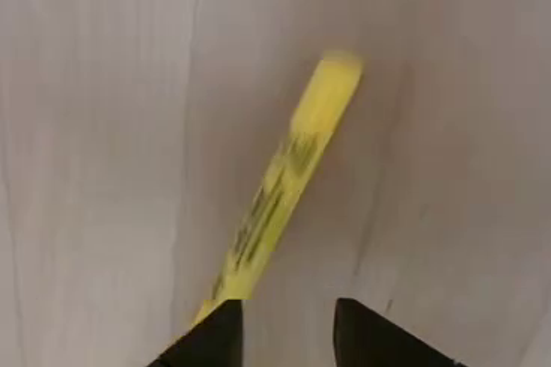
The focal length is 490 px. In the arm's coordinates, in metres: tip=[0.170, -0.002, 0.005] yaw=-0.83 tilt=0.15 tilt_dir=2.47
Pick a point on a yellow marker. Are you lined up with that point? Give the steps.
Yellow marker: at (276, 189)
Spot straight below the gripper: (282, 280)
Gap right in the picture ≈ -0.002 m
Gap up in the picture ≈ 0.026 m
Picture right, in the arm's axes = (cos(yaw), sin(yaw)) = (cos(-0.83), sin(-0.83)) = (0.675, -0.738)
Picture up, in the arm's axes = (-sin(yaw), cos(yaw)) = (0.738, 0.675)
Move = gap right × picture right + gap up × picture up = -0.002 × (0.675, -0.738) + 0.026 × (0.738, 0.675) = (0.018, 0.019) m
New position = tip + move = (0.170, -0.002) + (0.018, 0.019) = (0.188, 0.017) m
Distance to move = √(0.018² + 0.019²) = 0.026 m
Lined up (within 0.02 m)? 0.026 ≥ 0.02, so no
